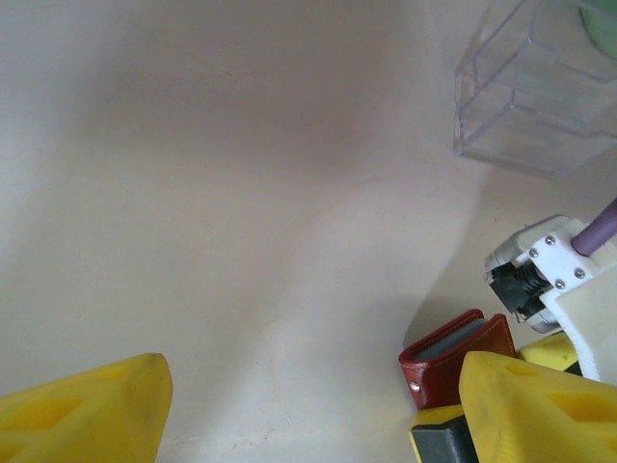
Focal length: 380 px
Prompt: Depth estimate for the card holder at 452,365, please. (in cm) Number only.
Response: 21.8

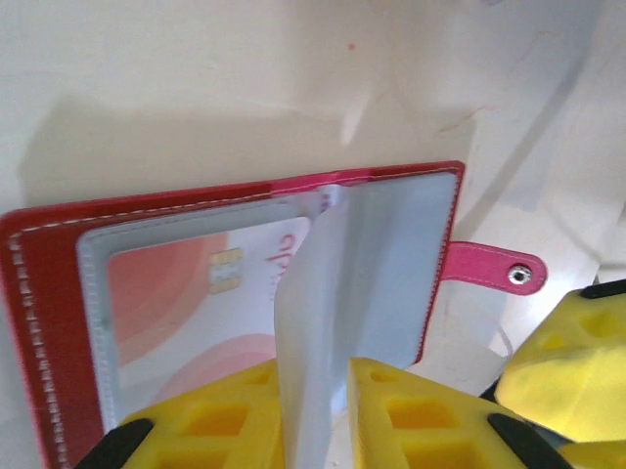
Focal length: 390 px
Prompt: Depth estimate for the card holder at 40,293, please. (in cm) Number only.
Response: 7.1

